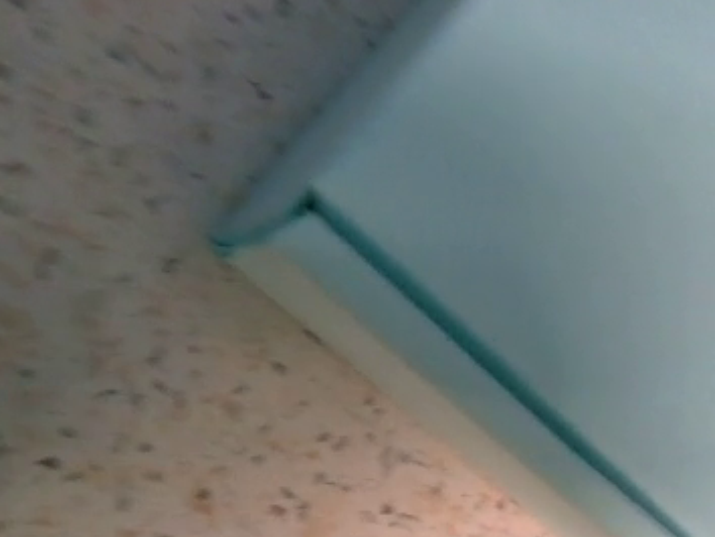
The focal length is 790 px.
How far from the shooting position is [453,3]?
0.361 ft

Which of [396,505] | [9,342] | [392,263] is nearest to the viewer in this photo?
[392,263]

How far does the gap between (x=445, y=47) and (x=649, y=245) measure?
0.137 ft

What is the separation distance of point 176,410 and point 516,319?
5.7 centimetres

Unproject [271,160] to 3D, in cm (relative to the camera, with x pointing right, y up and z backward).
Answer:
(-1.4, 1.8, -13.5)

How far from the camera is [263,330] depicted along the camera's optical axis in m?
0.133

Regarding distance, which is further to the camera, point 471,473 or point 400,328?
point 471,473

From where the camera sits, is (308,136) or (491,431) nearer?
(491,431)

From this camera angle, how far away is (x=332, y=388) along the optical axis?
136mm

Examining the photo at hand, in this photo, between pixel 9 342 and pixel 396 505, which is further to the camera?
pixel 396 505

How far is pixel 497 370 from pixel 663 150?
0.044 metres

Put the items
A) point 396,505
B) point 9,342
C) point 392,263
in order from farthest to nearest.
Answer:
point 396,505 → point 9,342 → point 392,263

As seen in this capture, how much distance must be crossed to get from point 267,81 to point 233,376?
49 millimetres

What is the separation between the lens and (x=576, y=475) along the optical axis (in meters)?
0.109

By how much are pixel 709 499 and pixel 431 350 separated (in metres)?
0.054

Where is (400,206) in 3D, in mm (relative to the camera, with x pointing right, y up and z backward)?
(6, 7, -99)

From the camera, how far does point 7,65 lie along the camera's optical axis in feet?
0.398

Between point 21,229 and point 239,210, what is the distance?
31 millimetres

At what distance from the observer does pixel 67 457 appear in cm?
12.0

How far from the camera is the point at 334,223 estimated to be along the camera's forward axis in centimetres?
9.7

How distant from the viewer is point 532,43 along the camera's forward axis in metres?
0.108

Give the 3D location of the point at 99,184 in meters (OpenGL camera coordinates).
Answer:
(-0.038, 0.012, -0.125)

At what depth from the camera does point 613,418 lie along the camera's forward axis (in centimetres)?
10.9
